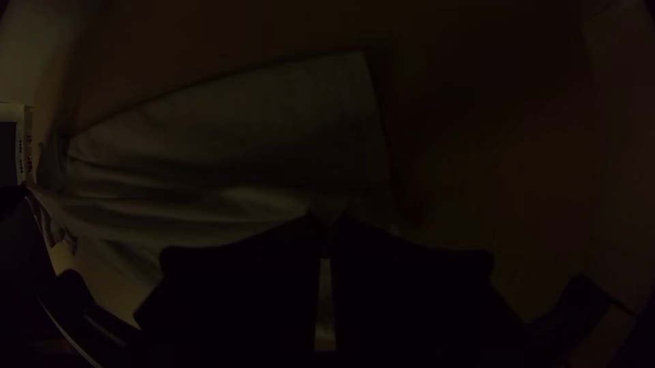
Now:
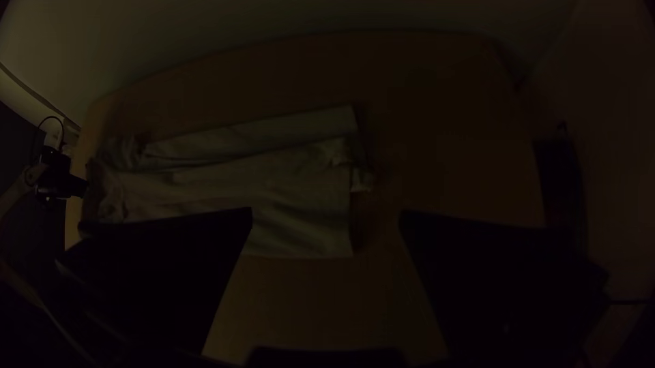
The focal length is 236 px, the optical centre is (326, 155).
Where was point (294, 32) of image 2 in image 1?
out of view
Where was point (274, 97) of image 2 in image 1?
[205, 41]
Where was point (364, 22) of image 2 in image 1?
out of view
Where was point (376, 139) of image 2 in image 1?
[409, 130]
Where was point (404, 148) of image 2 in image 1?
[461, 151]
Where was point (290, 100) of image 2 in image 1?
[233, 43]
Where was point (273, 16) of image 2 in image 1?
out of view
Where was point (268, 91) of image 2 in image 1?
[195, 30]
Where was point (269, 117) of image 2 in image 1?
[196, 82]
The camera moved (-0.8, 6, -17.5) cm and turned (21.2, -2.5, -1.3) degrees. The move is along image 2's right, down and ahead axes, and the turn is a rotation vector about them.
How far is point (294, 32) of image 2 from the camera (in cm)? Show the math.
Match in image 1: out of view, so can't triangulate
Estimated depth ~ 41.9 cm
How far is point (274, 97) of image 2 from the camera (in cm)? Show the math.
Match in image 1: (205, 41)
Lens distortion: too large to triangulate
Estimated depth ~ 35.7 cm
